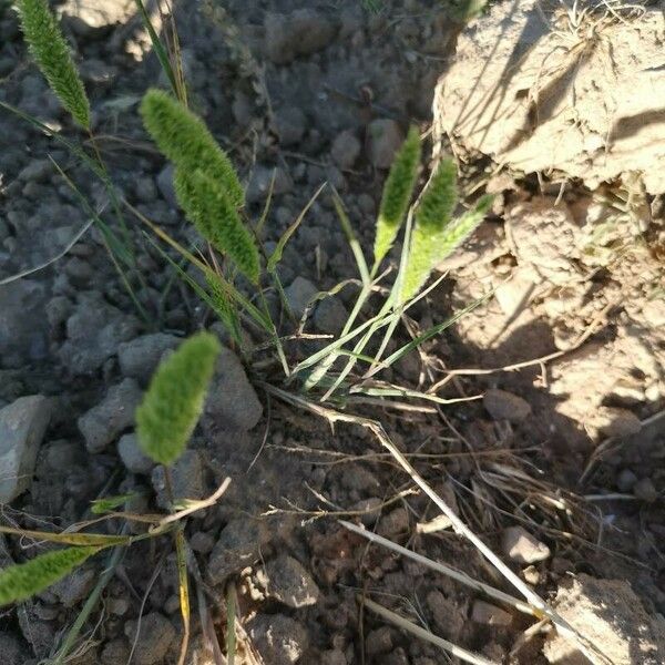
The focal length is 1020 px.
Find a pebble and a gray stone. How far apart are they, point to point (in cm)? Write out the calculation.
Pebble: at (110, 416), depth ~ 26.5 cm
Gray stone: at (232, 396), depth ~ 27.5 cm
Difference in the image plane ~ 3.1 cm
Depth difference = 27.5 - 26.5 = 1.0 cm
Total distance = sqrt(difference in the image plane**2 + depth difference**2) = sqrt(3.1**2 + 1.0**2) = 3.3 cm
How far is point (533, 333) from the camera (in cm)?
32.3
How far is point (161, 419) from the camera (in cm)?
19.6
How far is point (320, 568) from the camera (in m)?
0.267
